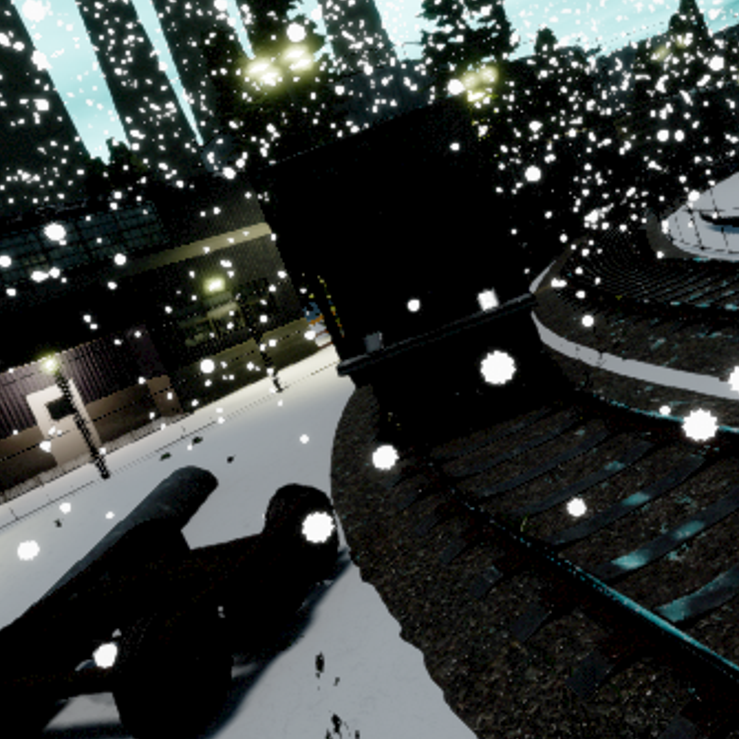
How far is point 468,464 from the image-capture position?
8.52 metres

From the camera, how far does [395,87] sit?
43031 mm

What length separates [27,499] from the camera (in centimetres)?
2061

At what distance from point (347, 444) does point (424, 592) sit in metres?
6.18

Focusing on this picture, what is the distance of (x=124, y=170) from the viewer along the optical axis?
41200 millimetres

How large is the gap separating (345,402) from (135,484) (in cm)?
493

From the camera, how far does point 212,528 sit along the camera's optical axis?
10.8 m

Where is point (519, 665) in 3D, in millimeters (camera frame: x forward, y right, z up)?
(4550, 983, -1896)

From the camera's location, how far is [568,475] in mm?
6999

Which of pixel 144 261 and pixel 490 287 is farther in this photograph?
pixel 144 261

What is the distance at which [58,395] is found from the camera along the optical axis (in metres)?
25.2

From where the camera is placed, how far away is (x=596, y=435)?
297 inches

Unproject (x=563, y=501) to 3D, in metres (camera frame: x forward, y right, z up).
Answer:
(6.45, 1.82, -1.22)

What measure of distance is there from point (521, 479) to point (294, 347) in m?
21.5

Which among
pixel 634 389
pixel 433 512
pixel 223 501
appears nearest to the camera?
pixel 433 512

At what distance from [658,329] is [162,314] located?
60.9 feet

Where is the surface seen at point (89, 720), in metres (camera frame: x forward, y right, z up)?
(6.59, -2.35, -2.99)

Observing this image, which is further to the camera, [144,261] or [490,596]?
[144,261]

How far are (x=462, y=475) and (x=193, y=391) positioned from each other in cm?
1900

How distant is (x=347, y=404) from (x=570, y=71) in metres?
46.4

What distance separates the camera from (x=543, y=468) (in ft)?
24.2

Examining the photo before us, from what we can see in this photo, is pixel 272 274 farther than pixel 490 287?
Yes

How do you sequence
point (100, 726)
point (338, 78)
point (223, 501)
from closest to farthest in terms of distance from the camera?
point (100, 726) < point (223, 501) < point (338, 78)
